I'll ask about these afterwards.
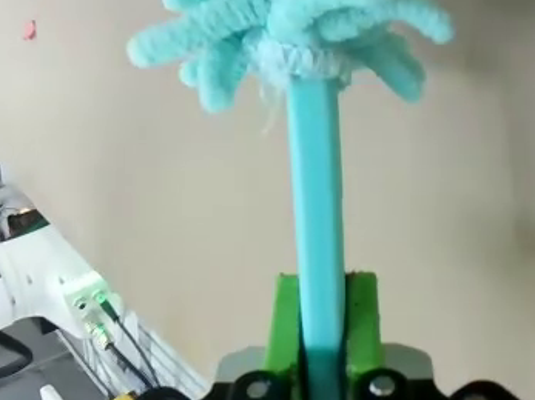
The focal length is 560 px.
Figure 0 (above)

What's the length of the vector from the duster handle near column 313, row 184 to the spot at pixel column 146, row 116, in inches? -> About 10.4 inches.
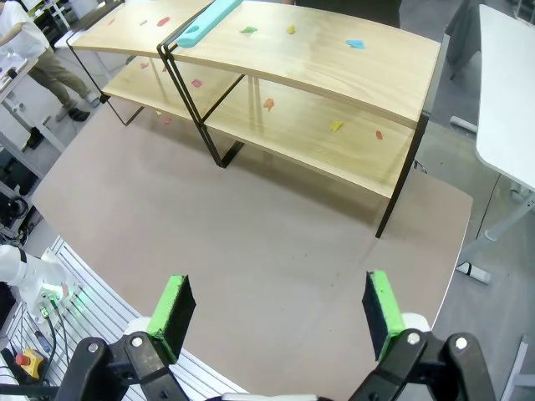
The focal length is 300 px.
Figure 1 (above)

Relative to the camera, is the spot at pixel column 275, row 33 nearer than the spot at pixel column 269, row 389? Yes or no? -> Yes
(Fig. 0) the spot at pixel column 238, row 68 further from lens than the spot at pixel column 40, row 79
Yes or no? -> No
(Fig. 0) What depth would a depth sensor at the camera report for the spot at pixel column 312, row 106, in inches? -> Around 4.2 inches.
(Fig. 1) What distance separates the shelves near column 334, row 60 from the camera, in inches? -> I'd estimate 14.3 inches.
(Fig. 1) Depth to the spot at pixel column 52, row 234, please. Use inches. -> Roughly 74.7 inches.
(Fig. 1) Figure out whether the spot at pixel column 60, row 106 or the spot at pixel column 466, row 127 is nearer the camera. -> The spot at pixel column 466, row 127 is the nearer one.
